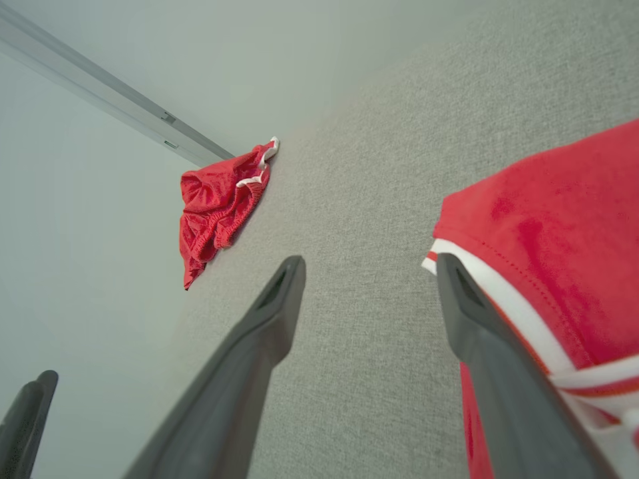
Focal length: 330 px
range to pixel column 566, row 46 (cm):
17.0
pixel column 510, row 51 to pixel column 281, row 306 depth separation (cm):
11.6
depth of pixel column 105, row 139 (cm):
95.6
